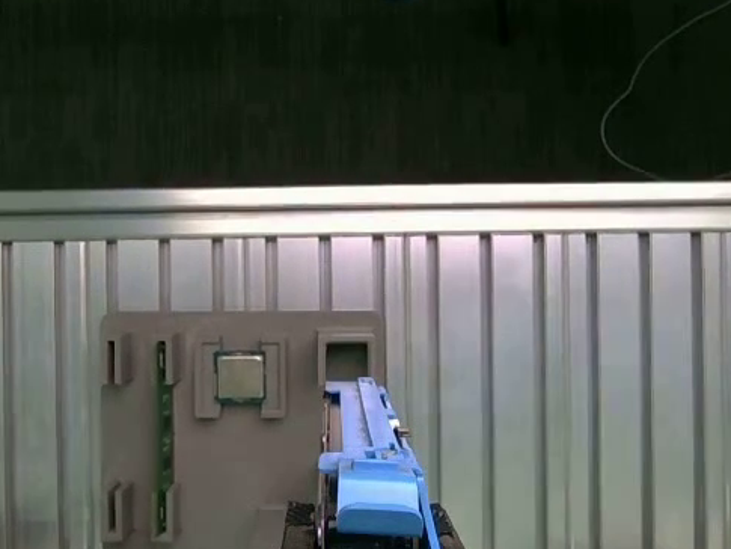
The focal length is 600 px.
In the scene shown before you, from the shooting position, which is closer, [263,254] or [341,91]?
[263,254]

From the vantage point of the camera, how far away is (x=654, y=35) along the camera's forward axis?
131.5 centimetres

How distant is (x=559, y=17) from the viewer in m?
1.297

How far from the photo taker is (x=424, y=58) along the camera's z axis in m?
1.266

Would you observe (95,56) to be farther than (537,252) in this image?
Yes

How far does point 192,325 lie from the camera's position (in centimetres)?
42.5

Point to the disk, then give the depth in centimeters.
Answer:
(370, 502), 12.6 centimeters

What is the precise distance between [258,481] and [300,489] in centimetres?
3.1

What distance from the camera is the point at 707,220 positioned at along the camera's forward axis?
1.504ft

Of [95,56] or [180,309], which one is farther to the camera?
[95,56]

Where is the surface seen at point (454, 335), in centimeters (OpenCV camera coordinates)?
(6.5, 4.5, 44.7)

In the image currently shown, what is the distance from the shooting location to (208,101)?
1230 mm

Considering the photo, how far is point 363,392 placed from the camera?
231mm

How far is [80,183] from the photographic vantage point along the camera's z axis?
3.977 feet

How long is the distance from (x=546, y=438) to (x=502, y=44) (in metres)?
1.044

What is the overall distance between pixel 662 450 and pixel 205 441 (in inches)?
13.35

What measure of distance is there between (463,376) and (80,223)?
0.306m

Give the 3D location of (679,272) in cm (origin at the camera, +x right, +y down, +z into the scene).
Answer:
(23.4, -0.2, 45.8)

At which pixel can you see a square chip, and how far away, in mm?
(243, 379), 416 mm
